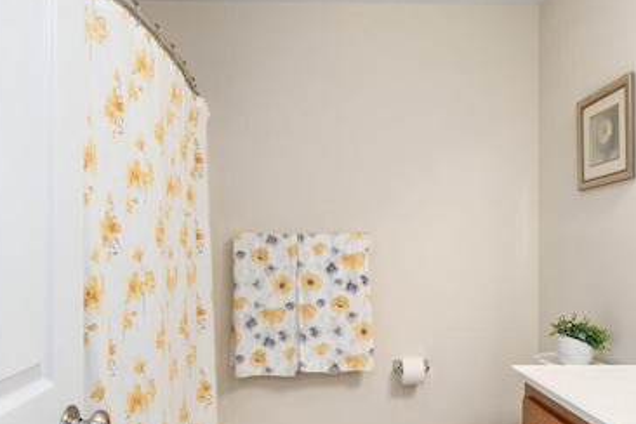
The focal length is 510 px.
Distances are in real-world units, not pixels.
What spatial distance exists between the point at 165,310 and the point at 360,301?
0.99m

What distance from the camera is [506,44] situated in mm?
2552

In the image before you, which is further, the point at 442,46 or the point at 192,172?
the point at 442,46

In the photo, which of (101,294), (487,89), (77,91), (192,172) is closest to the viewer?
(77,91)

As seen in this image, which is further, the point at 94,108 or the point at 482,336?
the point at 482,336

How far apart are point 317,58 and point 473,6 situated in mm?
796

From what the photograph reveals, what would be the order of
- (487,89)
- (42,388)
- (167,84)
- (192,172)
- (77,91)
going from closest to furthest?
1. (42,388)
2. (77,91)
3. (167,84)
4. (192,172)
5. (487,89)

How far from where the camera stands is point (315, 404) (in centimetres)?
242

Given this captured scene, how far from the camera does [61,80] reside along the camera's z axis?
81 centimetres

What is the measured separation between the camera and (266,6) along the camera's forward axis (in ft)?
8.44

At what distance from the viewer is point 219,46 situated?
2.57 metres

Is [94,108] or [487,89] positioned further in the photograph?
[487,89]

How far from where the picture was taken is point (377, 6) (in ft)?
8.43

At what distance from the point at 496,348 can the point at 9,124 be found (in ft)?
7.53

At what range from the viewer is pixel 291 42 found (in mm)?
2563

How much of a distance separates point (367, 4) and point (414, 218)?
1.05 m

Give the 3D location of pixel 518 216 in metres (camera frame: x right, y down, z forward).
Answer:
(0.98, 0.03, 2.48)

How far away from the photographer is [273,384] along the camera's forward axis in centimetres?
243

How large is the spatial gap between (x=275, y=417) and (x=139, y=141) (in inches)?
59.9

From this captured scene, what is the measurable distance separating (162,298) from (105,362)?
0.44 m

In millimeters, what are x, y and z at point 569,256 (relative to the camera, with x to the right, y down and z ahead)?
(1081, 196, 2156)

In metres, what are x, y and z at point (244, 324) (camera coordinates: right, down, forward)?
(-0.35, 0.54, 2.40)

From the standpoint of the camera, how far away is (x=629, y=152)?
1.73m
